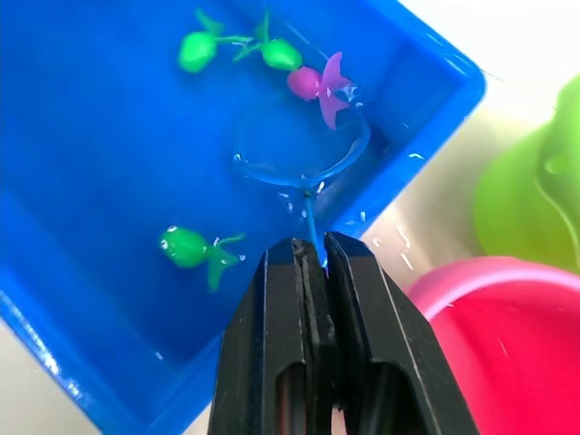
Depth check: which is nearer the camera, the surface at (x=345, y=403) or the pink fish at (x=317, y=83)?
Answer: the surface at (x=345, y=403)
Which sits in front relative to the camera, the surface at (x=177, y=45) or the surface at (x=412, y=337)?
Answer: the surface at (x=412, y=337)
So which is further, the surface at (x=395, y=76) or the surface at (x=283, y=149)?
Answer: the surface at (x=283, y=149)
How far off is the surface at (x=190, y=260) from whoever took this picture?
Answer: 16.6 centimetres
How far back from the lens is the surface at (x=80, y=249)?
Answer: 16.9 centimetres
